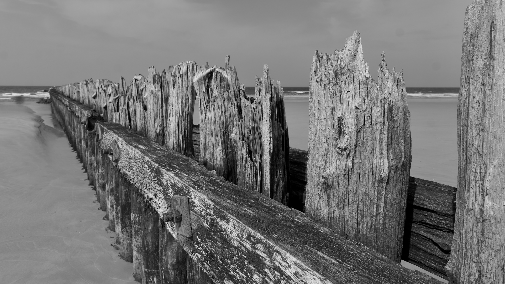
Operator: From this vantage point, how far off is the jagged wooden post tip near x=357, y=148, in feet?
Robot: It's about 5.0 feet away.
Operator: What distance is there between the jagged wooden post tip near x=357, y=148 and the spot at pixel x=500, y=95, in feet?
Robot: Best guess: 1.6 feet.
Operator: Could you tell me how far apart the metal bracket plate near x=184, y=214 and the spot at pixel x=360, y=70 really are, in feet?
Robot: roughly 3.4 feet
Operator: I want to know how far the spot at pixel x=323, y=150 is from the camera. Answer in feet.
Robot: 5.3 feet, roughly.
Operator: Work out how far the metal bracket plate near x=184, y=214 is from the camera's viewpoint. Answer in feet.
Robot: It's roughly 6.6 feet from the lens.
Operator: is the spot at pixel x=360, y=70 further away than 8 feet from cam
(yes/no)
Robot: no
Operator: Which object, the spot at pixel x=500, y=95 or the spot at pixel x=317, y=164, has more distance to the camera?
Robot: Farther: the spot at pixel x=317, y=164
Operator: What distance separates the spot at pixel x=323, y=150 from the spot at pixel x=317, y=164, in feet?
Robot: Looks like 0.2 feet.
